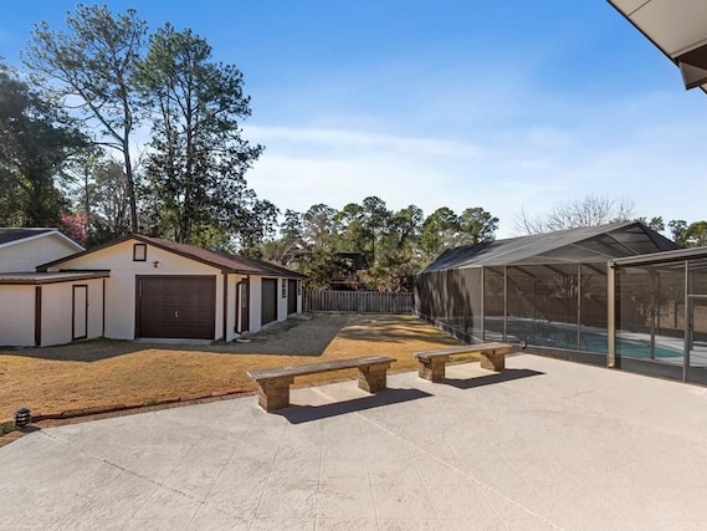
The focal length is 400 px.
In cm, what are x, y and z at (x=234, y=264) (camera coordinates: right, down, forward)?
(-390, -4, 1285)

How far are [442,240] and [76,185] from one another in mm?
26338

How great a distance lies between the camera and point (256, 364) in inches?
320

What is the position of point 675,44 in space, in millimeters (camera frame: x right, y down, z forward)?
(2065, -1421, 2643)

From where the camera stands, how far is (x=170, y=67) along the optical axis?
70.4ft

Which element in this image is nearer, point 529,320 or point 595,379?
point 595,379

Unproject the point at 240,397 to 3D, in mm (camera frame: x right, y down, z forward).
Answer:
(-1568, 1823, 5449)

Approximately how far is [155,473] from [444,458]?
2503mm

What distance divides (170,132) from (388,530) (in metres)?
24.5

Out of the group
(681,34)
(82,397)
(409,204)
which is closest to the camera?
(681,34)

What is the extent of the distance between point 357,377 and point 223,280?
6065 millimetres

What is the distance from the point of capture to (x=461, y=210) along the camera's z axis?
40.0 metres

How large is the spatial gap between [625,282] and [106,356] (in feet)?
36.7

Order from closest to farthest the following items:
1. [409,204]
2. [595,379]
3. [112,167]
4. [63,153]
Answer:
[595,379] < [63,153] < [112,167] < [409,204]

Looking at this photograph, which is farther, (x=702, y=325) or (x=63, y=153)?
(x=63, y=153)

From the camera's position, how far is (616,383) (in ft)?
21.6

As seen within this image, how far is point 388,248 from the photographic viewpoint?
102ft

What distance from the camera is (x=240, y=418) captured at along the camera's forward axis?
15.1 feet

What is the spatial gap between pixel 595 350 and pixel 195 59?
2362 cm

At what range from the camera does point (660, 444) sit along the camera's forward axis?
409cm

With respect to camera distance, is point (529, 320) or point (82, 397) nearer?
point (82, 397)

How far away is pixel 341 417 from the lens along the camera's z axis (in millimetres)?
4720

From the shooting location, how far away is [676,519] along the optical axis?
9.07 feet
